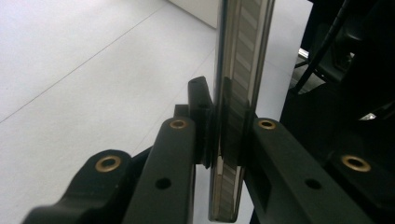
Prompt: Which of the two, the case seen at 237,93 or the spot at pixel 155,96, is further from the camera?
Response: the spot at pixel 155,96

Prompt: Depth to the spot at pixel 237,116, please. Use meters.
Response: 0.078 m

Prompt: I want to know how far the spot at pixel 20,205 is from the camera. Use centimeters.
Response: 12.9 cm

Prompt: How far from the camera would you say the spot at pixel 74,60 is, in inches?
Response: 7.7 in

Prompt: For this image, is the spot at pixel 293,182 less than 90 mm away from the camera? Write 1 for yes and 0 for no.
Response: 1

